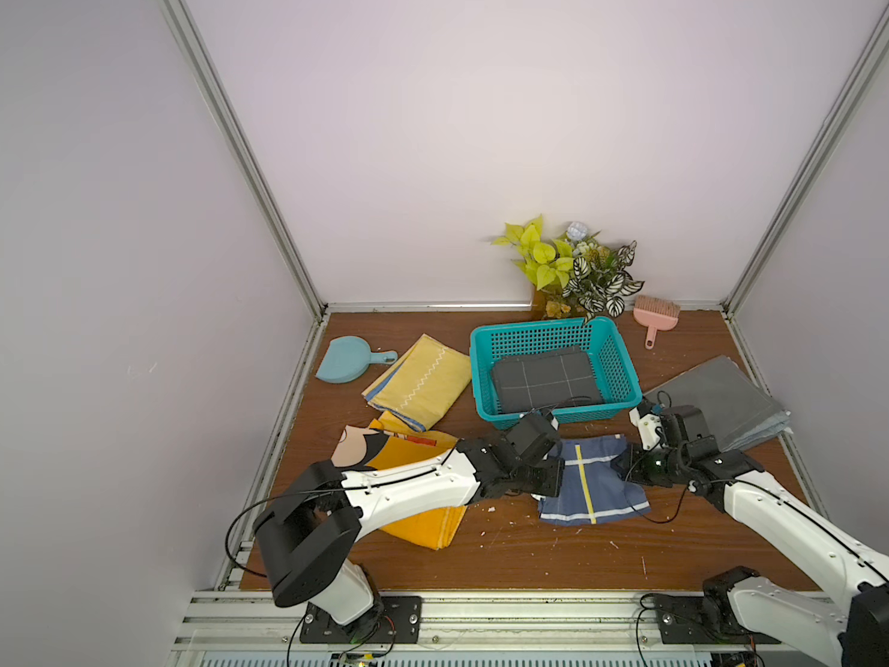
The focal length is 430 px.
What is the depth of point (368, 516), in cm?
45.7
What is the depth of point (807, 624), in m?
0.51
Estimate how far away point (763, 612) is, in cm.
58.2
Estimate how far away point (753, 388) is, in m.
1.04
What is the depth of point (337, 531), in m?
0.43
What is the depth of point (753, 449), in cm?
94.8
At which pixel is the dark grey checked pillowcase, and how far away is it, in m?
(562, 377), 1.062 m
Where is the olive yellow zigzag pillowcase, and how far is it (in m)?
(417, 388), 1.051 m
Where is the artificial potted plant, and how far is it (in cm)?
(563, 288), 92.6 cm
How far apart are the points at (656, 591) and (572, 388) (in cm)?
44.2
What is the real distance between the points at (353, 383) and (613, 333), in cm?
64.6
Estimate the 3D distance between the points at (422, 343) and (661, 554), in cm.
71.6
